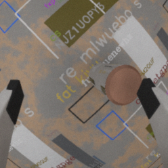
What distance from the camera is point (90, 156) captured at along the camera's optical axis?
0.330 m

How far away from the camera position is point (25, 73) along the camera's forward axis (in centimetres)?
26.9

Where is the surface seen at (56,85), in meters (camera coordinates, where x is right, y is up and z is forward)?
(-0.060, -0.004, 0.283)

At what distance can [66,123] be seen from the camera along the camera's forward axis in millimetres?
302

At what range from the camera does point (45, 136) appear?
0.302 metres

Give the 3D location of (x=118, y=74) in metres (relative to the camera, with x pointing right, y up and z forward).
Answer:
(0.043, 0.011, 0.156)

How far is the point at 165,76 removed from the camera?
31.8 cm

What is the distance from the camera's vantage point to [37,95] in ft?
0.924

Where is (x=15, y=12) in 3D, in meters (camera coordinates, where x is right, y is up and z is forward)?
(-0.156, 0.162, 0.240)

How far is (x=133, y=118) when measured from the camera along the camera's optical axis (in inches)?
12.73

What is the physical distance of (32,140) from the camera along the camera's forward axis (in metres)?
0.301

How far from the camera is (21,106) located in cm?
28.2
